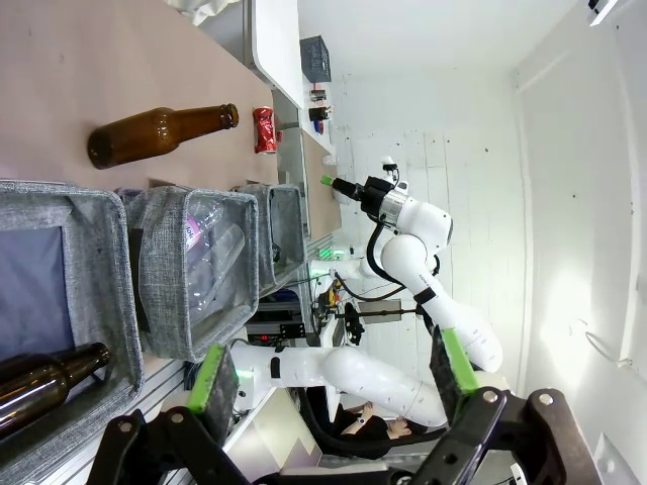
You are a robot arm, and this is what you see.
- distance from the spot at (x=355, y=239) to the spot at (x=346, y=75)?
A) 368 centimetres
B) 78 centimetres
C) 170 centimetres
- C
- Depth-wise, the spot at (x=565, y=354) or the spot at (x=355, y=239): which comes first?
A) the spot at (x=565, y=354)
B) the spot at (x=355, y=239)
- A
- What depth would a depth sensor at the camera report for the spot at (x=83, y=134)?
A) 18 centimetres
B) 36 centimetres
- B
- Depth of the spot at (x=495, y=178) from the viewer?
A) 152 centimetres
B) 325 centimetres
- B
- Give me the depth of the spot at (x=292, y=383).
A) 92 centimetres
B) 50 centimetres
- A
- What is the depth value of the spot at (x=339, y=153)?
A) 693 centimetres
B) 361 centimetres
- B
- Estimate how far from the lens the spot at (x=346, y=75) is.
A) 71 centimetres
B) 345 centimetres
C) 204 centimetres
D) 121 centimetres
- B
